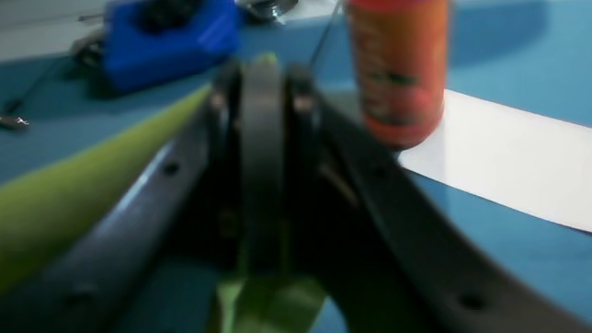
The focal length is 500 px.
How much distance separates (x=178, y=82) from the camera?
451 mm

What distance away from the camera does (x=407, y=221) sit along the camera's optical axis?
0.071m

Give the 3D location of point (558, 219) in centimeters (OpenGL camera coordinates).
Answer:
(16.2, -3.1, -32.3)

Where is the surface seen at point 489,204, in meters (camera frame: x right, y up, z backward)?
(0.125, -0.023, -0.337)

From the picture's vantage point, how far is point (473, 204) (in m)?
0.339

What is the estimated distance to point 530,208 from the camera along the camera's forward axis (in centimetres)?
33.1

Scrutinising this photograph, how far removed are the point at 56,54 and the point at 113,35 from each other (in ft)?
0.339

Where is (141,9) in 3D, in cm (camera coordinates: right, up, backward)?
(-14.5, 14.7, -45.3)

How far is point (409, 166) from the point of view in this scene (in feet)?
1.190

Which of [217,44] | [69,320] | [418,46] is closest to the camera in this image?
[69,320]

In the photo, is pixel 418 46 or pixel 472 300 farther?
pixel 418 46

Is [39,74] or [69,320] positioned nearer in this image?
[69,320]

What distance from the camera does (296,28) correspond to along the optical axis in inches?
18.12

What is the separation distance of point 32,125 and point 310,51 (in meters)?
0.266

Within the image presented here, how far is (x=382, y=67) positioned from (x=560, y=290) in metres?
0.162

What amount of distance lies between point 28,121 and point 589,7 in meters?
0.503

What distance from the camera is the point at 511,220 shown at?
33.0cm

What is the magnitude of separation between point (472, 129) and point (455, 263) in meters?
0.326

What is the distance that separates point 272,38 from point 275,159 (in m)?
0.383

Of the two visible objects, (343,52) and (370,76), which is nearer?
(370,76)

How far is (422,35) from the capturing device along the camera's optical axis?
27.5 cm

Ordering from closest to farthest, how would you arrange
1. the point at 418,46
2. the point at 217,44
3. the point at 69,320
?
the point at 69,320 → the point at 418,46 → the point at 217,44

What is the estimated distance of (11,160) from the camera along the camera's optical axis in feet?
1.440
